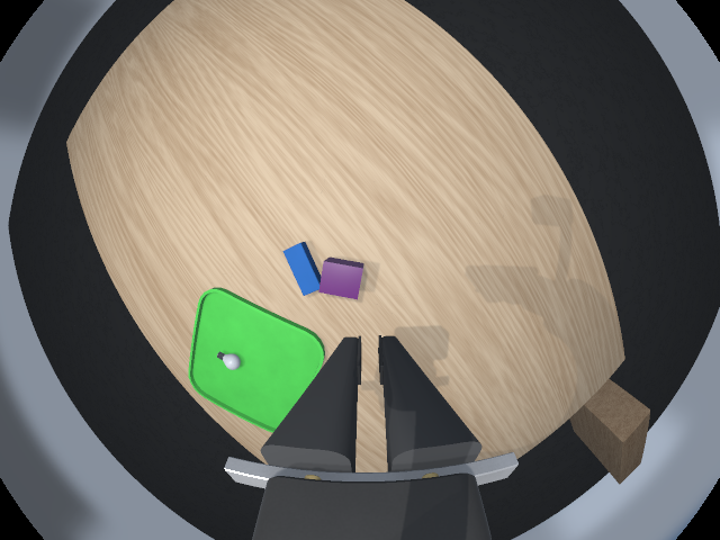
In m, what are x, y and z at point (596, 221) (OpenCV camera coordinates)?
(1.457, -0.301, 1.097)

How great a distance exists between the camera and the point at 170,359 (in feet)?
1.510

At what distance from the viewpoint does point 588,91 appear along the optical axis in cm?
94.9

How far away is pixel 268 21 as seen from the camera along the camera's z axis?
1.105 feet

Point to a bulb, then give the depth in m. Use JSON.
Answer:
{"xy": [230, 360], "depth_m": 0.416}

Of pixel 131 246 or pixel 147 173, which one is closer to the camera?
pixel 147 173

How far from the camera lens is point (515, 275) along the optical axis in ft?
1.324

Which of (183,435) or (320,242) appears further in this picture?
(183,435)

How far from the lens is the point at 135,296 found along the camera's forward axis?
440 millimetres

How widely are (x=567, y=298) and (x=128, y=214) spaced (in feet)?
3.166

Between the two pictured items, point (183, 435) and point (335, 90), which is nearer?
point (335, 90)

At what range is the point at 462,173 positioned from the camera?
381mm

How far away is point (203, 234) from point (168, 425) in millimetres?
2171

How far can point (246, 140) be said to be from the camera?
1.256 ft

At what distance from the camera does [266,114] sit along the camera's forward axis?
37.5cm

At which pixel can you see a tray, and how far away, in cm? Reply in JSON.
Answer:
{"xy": [261, 353], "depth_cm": 44.0}

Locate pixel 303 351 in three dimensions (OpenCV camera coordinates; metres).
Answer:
(-0.101, 0.145, 0.435)

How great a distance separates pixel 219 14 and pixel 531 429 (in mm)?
1268

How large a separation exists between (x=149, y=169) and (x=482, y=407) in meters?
0.872

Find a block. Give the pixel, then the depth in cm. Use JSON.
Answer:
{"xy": [303, 268], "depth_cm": 38.3}
